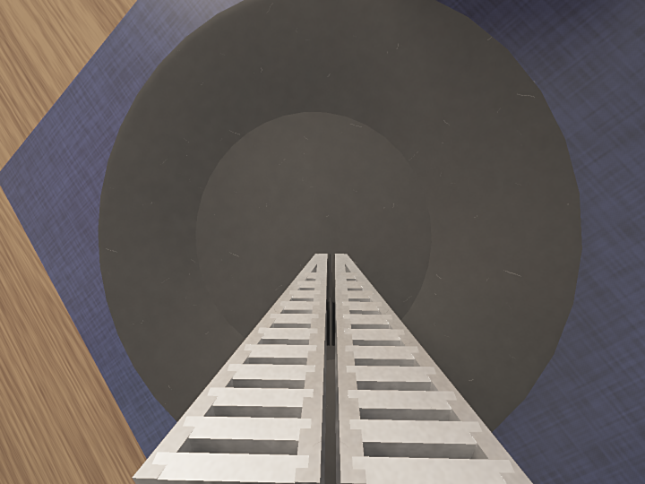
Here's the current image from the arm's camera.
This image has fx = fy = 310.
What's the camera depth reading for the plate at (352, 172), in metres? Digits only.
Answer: 0.118
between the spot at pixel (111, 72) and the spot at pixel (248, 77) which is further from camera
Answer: spot at pixel (111, 72)
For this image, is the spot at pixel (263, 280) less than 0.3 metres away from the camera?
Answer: yes
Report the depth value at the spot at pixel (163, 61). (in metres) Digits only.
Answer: 0.123
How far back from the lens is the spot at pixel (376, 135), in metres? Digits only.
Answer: 0.115
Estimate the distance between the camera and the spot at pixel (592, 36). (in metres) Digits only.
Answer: 0.100
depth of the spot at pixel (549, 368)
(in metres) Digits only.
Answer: 0.105
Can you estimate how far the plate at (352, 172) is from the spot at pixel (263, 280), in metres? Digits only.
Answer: 0.057
